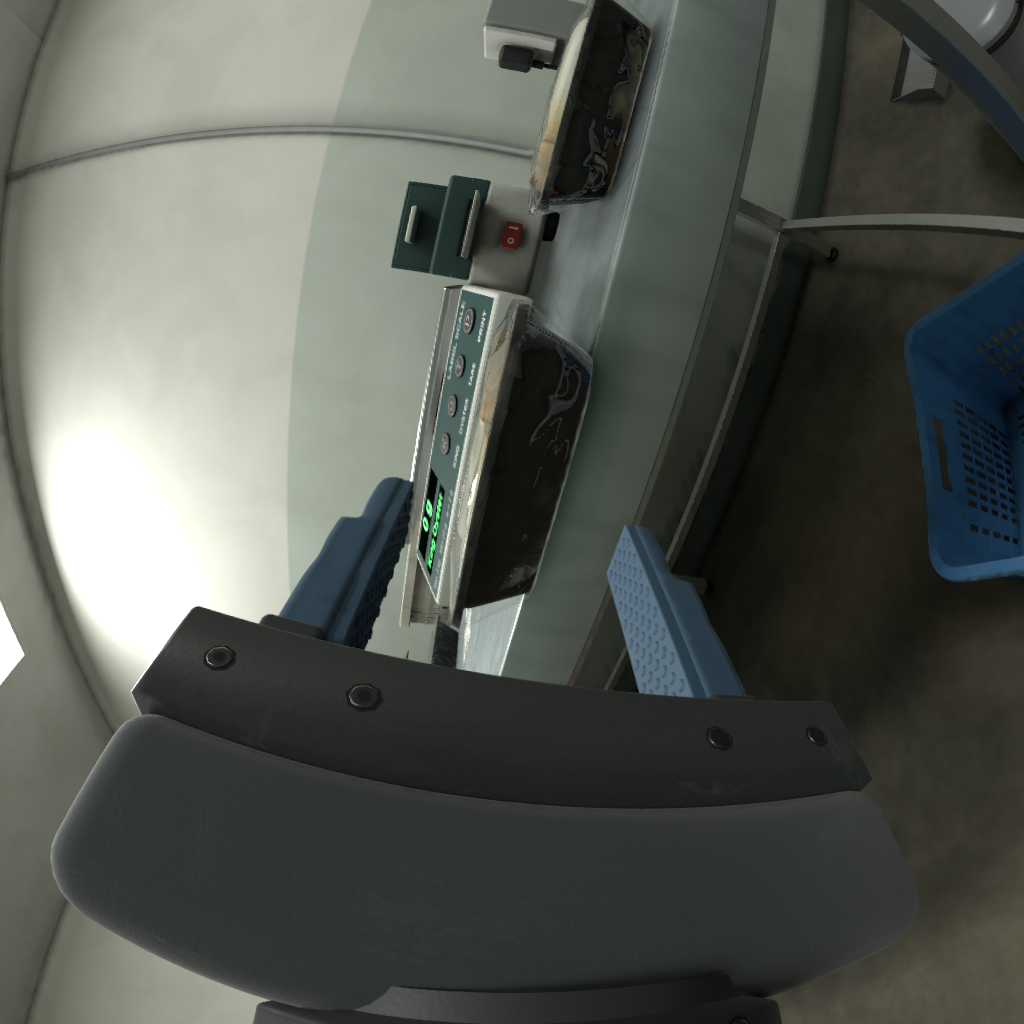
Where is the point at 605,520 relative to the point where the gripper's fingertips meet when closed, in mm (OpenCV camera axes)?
(42, -2, 68)

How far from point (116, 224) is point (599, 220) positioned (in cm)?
159.5

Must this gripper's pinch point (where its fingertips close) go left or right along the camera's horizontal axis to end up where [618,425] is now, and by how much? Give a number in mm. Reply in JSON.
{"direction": "right", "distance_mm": 44}

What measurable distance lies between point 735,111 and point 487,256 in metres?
0.30

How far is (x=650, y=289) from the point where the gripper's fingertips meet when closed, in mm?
111

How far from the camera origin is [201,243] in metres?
0.99

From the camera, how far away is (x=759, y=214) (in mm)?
903

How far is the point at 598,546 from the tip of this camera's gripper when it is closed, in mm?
85

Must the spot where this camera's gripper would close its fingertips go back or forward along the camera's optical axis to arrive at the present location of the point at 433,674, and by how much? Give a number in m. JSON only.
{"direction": "back", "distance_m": 0.090}

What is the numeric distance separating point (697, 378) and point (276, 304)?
117.4 centimetres

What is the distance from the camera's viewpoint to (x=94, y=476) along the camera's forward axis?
1282 mm

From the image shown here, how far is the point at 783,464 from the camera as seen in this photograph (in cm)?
115.3

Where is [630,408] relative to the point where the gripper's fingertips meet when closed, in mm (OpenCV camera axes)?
(49, -49, 43)

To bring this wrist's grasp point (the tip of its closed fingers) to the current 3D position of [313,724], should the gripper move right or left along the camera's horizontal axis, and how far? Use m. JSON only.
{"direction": "left", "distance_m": 0.025}

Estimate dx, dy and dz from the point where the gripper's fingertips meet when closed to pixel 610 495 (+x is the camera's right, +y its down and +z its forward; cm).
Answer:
(4.4, -1.3, 6.2)

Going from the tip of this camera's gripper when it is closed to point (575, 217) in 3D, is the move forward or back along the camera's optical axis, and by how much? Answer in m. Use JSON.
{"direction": "forward", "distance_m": 0.145}

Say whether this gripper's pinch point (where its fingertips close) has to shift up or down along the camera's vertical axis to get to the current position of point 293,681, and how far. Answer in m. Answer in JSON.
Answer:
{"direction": "down", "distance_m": 0.016}

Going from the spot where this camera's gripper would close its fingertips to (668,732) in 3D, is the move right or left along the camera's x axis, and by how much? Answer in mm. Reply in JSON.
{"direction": "right", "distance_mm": 21}

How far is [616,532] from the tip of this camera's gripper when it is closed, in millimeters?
86

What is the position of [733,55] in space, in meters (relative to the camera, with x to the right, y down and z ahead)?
(0.093, -0.192, 0.120)
